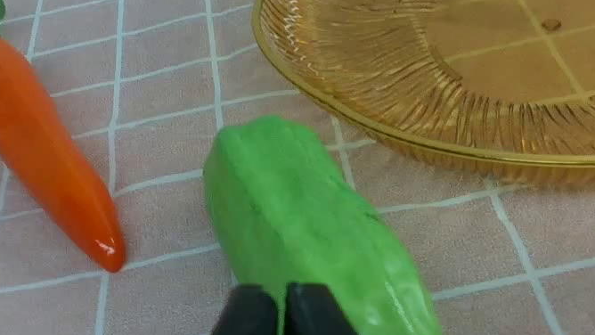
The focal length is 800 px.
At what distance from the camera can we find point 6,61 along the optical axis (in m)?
0.35

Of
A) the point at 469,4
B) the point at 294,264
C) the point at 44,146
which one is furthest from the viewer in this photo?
the point at 469,4

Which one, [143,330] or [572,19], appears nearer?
[143,330]

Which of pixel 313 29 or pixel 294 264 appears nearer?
pixel 294 264

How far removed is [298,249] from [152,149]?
0.13 meters

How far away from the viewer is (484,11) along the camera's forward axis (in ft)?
1.21

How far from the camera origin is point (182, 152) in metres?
0.33

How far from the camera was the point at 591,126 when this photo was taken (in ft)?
1.00

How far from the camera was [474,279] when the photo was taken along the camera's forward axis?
0.27 m

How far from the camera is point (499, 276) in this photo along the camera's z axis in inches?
10.42

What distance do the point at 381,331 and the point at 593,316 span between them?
7.8cm

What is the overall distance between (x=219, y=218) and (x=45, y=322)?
0.248ft

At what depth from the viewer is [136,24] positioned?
41.2cm

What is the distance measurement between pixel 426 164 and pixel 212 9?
16.1cm

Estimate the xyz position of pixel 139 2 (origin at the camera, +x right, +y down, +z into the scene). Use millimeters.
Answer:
(-85, -89, 426)

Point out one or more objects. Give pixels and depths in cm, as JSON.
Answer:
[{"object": "carrot", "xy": [29, 147], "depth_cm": 31.8}]

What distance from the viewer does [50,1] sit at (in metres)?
0.44

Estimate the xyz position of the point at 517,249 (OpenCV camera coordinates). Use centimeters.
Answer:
(7.3, 2.7, 27.1)
